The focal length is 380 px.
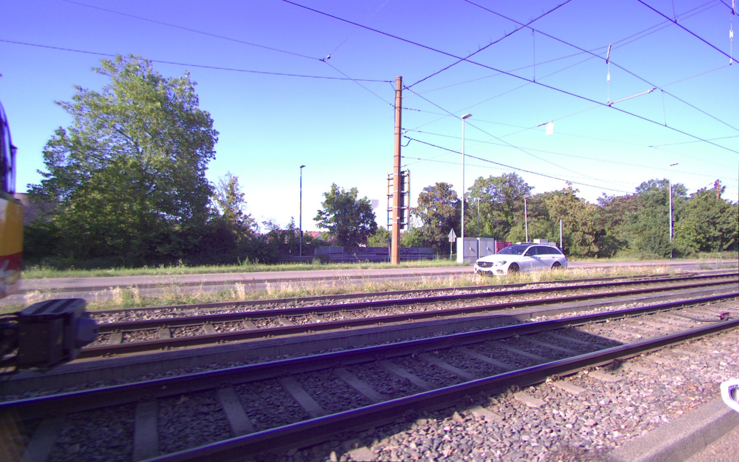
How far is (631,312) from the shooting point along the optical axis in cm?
802

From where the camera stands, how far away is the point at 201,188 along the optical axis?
92.2 feet

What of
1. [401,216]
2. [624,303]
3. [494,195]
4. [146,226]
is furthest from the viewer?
[494,195]

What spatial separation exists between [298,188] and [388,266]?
732 inches

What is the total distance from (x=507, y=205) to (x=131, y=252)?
53978 millimetres

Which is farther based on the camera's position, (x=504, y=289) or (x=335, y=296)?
(x=504, y=289)

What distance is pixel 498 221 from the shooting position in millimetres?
61883

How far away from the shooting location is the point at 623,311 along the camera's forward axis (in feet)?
25.6

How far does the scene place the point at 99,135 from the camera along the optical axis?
1093 inches

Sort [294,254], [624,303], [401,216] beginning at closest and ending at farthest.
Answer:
[624,303] < [401,216] < [294,254]

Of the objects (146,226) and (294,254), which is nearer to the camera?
(146,226)

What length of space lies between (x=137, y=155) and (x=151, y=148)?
122cm

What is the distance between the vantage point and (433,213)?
47.7 metres

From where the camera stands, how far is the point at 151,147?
26074 mm

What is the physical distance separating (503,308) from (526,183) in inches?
2328

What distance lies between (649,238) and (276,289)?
126 ft

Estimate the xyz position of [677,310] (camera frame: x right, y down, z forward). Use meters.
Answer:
(6.81, 1.64, 8.45)

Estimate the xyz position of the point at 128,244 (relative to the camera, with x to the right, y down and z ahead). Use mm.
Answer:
(-16439, 673, 25546)

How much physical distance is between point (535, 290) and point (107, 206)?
30.7m

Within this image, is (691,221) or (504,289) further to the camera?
(691,221)

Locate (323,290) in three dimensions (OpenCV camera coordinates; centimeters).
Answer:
(-121, 135, 945)

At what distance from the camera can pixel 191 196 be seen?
88.7 feet

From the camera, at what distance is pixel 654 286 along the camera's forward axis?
482 inches
